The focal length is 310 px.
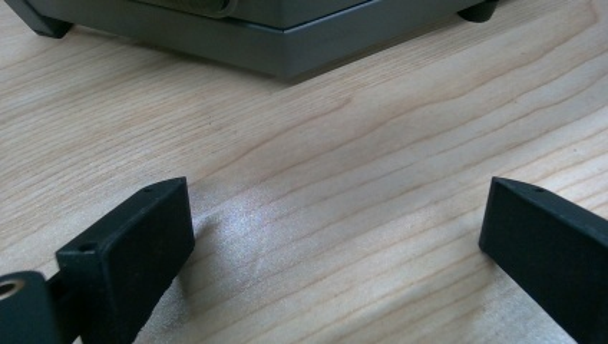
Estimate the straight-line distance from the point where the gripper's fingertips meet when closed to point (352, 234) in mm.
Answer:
22

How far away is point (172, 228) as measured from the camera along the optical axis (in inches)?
3.31

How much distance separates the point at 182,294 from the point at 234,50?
0.336 ft

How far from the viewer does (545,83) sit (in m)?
0.154

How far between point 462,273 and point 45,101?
0.203 meters

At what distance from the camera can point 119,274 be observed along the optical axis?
0.206ft

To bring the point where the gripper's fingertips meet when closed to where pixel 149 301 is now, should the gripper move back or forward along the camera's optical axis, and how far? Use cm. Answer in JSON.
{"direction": "back", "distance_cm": 4.0}

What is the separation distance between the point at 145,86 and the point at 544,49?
209 mm

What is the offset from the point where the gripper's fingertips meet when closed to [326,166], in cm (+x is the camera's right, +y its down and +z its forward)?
(0.0, -1.0, 2.2)

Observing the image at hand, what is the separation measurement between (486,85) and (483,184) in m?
0.055

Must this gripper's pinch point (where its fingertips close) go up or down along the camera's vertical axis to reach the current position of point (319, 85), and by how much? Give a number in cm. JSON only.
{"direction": "up", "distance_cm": 5.1}

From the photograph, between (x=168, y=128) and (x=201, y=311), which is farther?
(x=168, y=128)

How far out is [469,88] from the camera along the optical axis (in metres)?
0.153

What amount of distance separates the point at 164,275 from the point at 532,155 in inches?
6.01

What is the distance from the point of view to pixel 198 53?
147mm

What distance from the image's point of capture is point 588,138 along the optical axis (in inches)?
5.53

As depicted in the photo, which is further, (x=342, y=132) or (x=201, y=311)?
(x=342, y=132)

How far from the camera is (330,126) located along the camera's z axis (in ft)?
0.473

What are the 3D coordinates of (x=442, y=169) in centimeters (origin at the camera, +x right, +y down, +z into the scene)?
(6.0, -0.1, 13.5)

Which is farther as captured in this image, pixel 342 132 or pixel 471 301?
pixel 342 132

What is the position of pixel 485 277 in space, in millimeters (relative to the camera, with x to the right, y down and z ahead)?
(67, 39, 115)

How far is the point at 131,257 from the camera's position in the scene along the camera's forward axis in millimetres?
66

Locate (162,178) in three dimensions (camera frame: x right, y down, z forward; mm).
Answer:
(-61, 3, 134)

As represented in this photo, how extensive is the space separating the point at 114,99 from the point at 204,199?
74 millimetres

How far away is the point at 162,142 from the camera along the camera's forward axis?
0.141 meters
